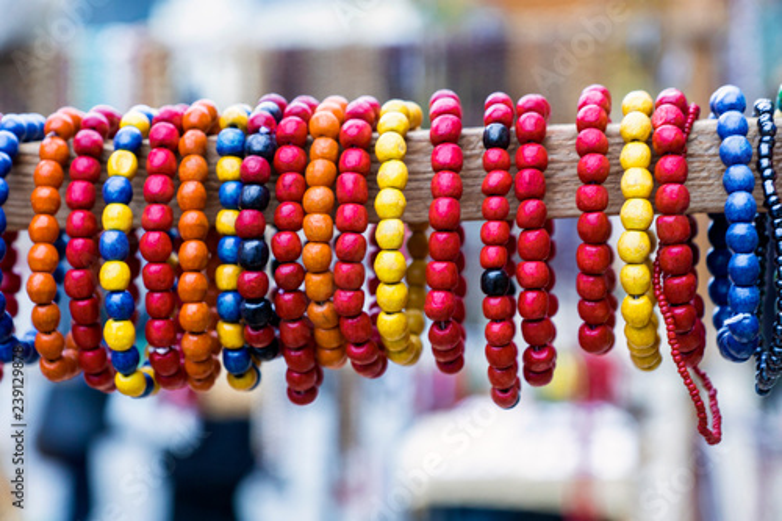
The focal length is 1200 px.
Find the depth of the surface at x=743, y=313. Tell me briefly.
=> Measured from the camera, the surface at x=743, y=313 is 30.3 cm away.
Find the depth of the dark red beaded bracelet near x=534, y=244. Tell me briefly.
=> Measured from the camera, the dark red beaded bracelet near x=534, y=244 is 31.1 cm away.
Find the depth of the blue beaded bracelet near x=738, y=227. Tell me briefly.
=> Measured from the camera, the blue beaded bracelet near x=738, y=227 is 30.2 cm away.
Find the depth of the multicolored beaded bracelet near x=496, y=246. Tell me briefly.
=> Measured from the camera, the multicolored beaded bracelet near x=496, y=246 is 31.4 cm away.
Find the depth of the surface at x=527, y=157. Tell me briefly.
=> Measured from the camera, the surface at x=527, y=157 is 31.2 cm away.
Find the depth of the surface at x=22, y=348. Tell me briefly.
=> Measured from the camera, the surface at x=22, y=348 is 34.5 cm away.
